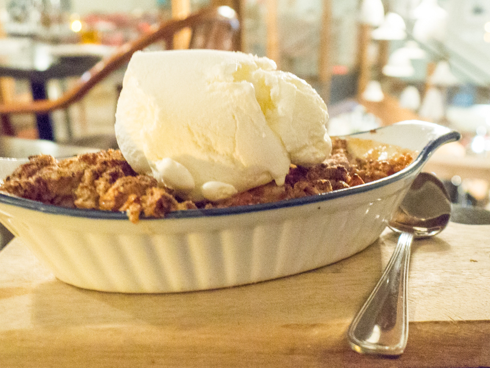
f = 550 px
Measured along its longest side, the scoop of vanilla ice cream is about 7.8 cm.
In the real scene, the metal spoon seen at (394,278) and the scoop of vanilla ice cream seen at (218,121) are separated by 8.6 cm, point to point.
